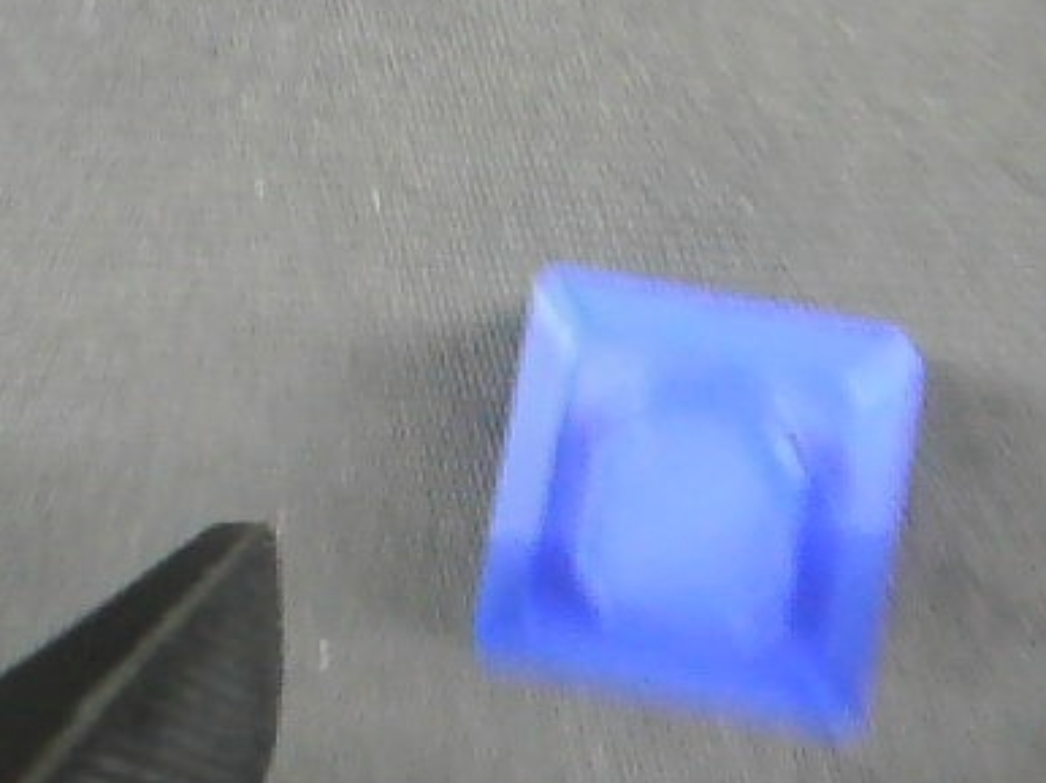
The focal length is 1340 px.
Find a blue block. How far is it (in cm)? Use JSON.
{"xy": [703, 483], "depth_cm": 14.0}
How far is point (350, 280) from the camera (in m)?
0.234
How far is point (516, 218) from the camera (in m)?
0.233
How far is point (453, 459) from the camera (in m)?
0.231
